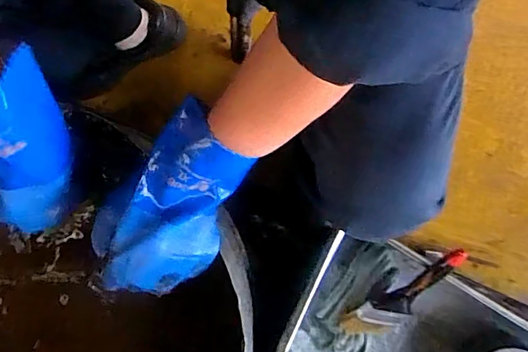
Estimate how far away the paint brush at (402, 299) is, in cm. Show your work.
Edges: (338, 323), (467, 259)
True size across the line of sight: about 18.6 cm
Size in pixels = sqrt((467 - 338)^2 + (323 - 259)^2) = 144 px
Focal length: about 460 px
Depth = focal length * true size / size in pixels = 460 * 18.6 / 144 = 59.4 cm
